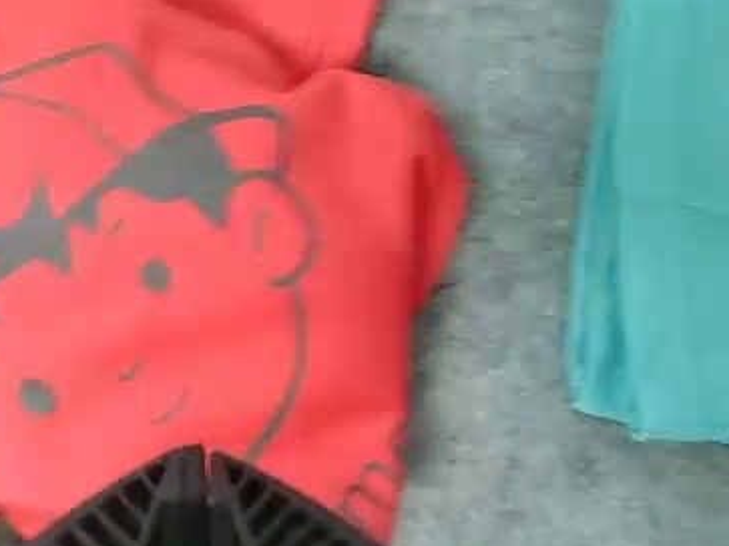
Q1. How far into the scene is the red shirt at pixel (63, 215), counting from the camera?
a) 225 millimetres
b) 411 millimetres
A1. a)

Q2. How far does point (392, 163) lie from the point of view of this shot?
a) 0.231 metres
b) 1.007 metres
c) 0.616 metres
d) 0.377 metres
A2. a)

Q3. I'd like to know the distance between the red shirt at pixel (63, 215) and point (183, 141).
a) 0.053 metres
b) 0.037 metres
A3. b)

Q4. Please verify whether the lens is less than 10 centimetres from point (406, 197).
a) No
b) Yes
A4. a)

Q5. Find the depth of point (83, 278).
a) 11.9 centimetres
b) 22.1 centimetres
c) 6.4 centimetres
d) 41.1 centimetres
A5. b)

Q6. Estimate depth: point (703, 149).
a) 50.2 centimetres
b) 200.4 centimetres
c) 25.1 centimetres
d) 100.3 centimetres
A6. c)

